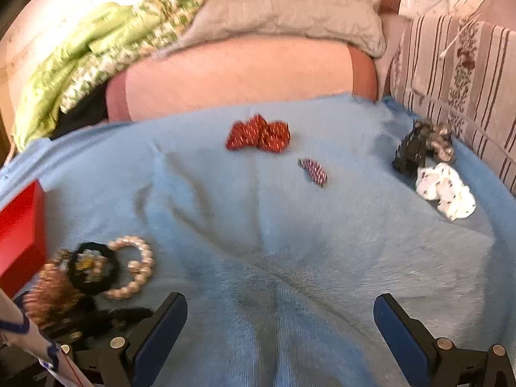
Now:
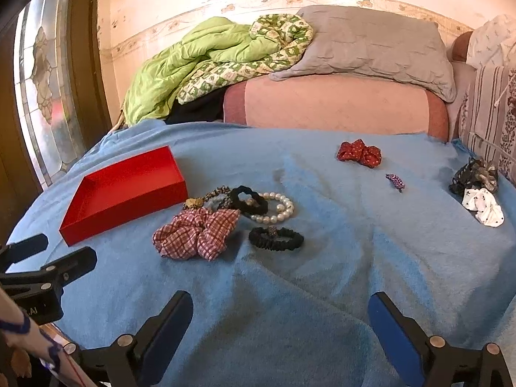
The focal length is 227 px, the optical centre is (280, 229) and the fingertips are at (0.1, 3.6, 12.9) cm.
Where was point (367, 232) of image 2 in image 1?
[266, 299]
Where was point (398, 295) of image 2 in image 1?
out of view
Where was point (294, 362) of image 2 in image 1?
out of view
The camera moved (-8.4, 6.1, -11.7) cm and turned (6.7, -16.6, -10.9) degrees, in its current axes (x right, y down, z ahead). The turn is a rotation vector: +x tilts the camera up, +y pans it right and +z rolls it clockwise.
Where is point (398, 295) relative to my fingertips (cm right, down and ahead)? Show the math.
Match in image 1: out of view, so can't triangulate
Depth by eye ≈ 19.5 cm
Right of the camera ≈ 11.7 cm
Down from the camera ≈ 6.5 cm
Offset = (right, down, depth) − fingertips = (11.7, 6.5, 19.5) − (0.1, 3.6, 12.9) = (11.6, 2.9, 6.6) cm
Would closing now pinch that exact spot? no
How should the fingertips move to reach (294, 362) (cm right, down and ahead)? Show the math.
Match in image 1: out of view, so can't triangulate
Depth by eye ≈ 15.9 cm
Right of the camera ≈ 1.1 cm
Down from the camera ≈ 10.7 cm
Offset = (right, down, depth) − fingertips = (1.1, 10.7, 15.9) − (0.1, 3.6, 12.9) = (1.0, 7.1, 3.0) cm
Would closing now pinch that exact spot? no
